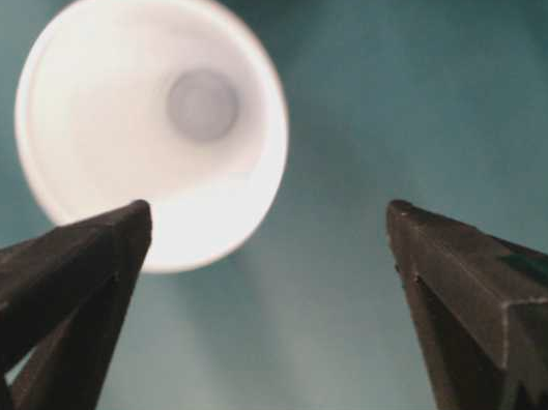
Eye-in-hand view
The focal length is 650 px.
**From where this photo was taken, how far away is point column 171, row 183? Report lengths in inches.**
The camera is 10.1in from point column 171, row 183.

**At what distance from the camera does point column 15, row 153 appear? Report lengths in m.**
It's 0.276m away.

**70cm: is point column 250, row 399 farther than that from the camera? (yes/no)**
no

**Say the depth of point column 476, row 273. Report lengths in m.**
It's 0.078m away.

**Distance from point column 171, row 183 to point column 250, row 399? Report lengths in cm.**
Roughly 10.6cm.

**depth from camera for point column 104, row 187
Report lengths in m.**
About 0.248m.

